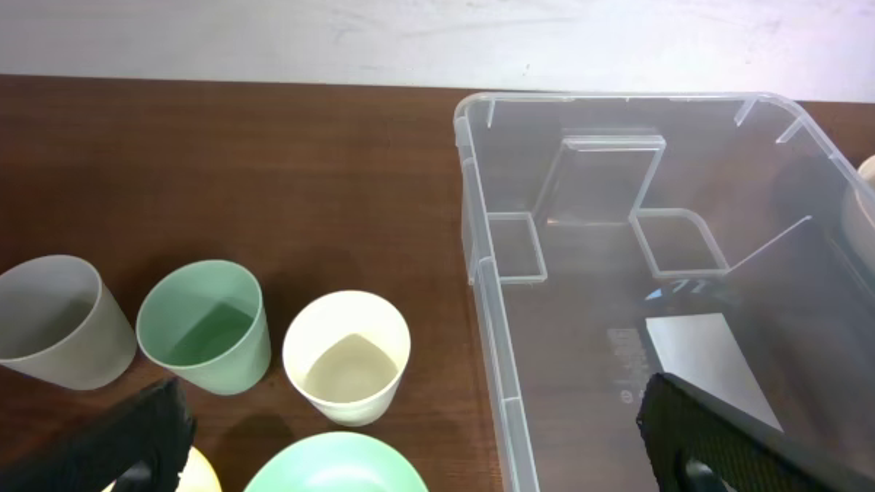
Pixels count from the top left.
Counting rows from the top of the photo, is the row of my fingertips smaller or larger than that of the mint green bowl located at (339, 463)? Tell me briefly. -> The row number is smaller for the fingertips.
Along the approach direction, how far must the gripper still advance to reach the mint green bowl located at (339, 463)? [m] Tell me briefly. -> Estimated 0.140 m.
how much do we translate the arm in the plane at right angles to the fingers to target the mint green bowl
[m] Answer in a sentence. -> The move is 0.052 m to the left and 0.199 m down.
